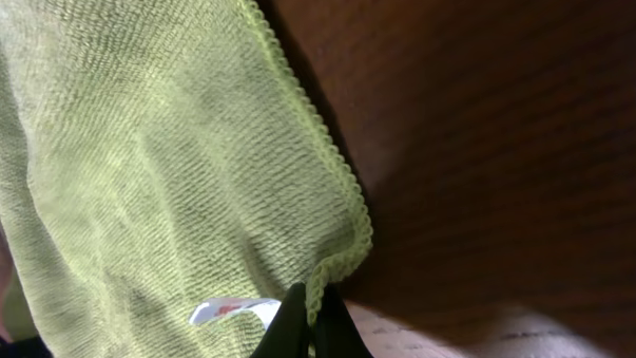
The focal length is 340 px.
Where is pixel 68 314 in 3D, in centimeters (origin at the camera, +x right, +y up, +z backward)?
(-15.1, -8.2, -20.0)

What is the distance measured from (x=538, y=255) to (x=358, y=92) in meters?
0.052

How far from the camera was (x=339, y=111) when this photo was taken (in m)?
0.086

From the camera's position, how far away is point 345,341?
0.065 meters

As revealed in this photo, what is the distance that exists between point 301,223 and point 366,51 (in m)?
0.048

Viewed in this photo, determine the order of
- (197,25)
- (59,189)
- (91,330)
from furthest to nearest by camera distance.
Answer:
1. (91,330)
2. (59,189)
3. (197,25)

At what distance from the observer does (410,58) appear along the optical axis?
0.073m

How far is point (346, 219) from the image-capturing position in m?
0.090

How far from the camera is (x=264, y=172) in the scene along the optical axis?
0.321ft

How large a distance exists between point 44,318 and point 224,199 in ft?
0.622

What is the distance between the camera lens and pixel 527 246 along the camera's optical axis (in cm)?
7.0

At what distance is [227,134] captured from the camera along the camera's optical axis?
0.103 m

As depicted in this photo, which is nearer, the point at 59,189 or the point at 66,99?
the point at 66,99

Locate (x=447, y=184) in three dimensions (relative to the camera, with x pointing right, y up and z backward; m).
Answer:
(0.028, -0.001, -0.076)

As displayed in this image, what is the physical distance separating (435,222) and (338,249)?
0.090 feet

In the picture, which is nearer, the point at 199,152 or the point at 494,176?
the point at 494,176

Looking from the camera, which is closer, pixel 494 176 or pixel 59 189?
pixel 494 176

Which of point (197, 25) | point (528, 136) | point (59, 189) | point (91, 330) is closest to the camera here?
point (528, 136)

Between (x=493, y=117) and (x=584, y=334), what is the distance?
4.7 centimetres

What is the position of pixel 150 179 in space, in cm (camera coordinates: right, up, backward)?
(-6.4, 0.0, -12.9)

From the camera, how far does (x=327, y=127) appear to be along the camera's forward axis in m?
0.089

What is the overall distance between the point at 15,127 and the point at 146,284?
135mm

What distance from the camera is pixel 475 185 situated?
0.238ft
